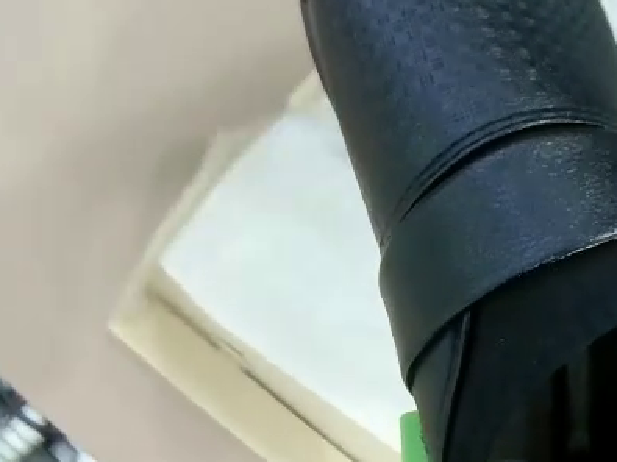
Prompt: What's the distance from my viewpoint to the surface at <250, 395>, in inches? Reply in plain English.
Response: The surface at <250, 395> is at a depth of 16.0 in.

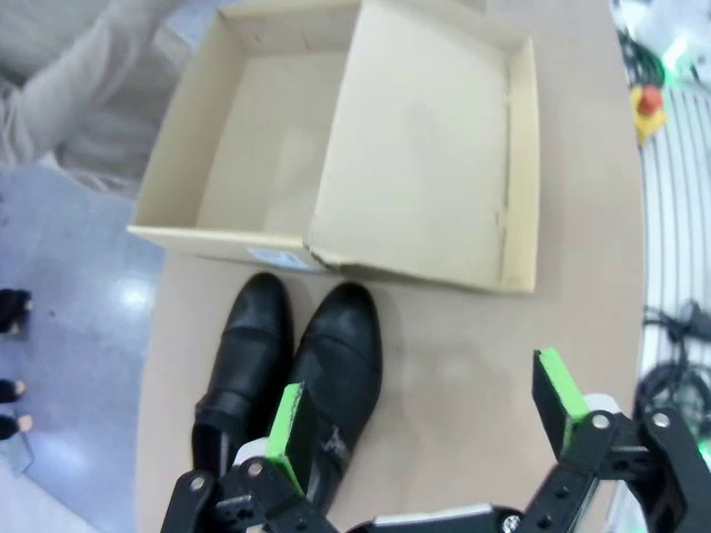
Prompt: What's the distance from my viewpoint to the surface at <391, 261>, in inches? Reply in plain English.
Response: The surface at <391, 261> is at a depth of 13.7 in.

